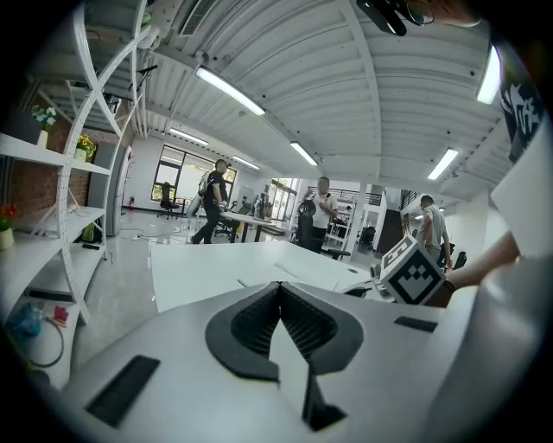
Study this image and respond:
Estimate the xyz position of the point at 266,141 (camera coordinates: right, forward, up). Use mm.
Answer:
(-290, 3341, 2191)

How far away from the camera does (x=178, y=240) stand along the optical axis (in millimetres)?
2238

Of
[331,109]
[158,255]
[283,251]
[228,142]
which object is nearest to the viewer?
[158,255]

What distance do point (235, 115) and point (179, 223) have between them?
10.680 ft

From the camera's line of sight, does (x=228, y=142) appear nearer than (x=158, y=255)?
No

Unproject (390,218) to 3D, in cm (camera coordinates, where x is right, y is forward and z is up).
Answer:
(515.2, 484.9, 4.3)

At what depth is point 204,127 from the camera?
2.862 metres

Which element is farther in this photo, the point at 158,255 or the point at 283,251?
the point at 283,251

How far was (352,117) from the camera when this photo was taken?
1.748 m

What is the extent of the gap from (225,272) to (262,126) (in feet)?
10.920

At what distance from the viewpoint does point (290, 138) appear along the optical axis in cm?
278.9

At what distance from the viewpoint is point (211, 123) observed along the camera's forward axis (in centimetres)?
272.9

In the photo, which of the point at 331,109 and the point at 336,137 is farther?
the point at 336,137

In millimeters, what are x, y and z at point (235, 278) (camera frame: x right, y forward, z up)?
(-116, 339, -165)

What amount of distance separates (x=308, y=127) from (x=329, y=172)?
2.242m

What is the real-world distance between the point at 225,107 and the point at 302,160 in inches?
108.94

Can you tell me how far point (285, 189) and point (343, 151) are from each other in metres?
2.605

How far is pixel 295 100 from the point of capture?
174.9 cm

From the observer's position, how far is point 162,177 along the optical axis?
3.758m

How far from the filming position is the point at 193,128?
267.7 centimetres

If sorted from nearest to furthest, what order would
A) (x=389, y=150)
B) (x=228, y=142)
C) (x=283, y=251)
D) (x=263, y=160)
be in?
(x=283, y=251)
(x=389, y=150)
(x=228, y=142)
(x=263, y=160)

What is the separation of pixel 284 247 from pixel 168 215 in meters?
4.455

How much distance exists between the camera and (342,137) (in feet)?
7.787
